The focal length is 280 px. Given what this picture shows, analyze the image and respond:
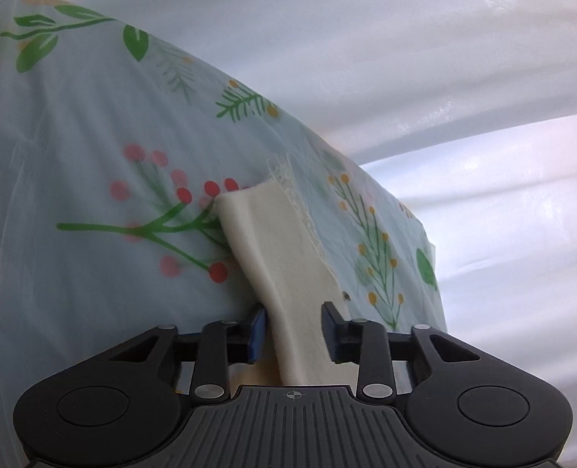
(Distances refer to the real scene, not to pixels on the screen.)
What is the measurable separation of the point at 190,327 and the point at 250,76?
26.7 centimetres

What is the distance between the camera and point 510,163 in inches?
13.06

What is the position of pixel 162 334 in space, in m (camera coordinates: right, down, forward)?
(-0.044, 0.034, 0.087)

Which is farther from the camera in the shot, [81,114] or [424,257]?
[424,257]

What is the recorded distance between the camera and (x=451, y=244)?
18.42 inches

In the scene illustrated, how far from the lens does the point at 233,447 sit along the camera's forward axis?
43mm

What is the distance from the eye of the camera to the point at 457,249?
0.457m

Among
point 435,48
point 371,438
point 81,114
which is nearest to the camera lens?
point 371,438

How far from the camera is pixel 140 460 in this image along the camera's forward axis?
0.116 ft

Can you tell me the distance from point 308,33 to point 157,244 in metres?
0.248

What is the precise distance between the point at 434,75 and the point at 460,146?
0.427 ft

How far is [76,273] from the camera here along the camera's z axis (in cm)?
10.2

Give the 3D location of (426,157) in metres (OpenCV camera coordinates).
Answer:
(0.200, -0.112, 0.371)

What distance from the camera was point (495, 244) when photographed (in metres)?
0.397

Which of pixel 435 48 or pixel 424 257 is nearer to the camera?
pixel 435 48

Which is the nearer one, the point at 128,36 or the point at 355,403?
the point at 355,403

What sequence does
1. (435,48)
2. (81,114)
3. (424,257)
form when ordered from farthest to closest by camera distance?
(424,257) → (435,48) → (81,114)

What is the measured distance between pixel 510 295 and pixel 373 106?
38.3 centimetres

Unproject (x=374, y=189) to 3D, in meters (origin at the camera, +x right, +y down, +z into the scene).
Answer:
(0.118, -0.061, 0.374)

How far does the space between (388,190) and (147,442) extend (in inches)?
18.55

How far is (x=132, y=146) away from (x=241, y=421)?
153mm

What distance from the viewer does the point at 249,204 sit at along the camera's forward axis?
0.186m

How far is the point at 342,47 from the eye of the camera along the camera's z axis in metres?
0.246
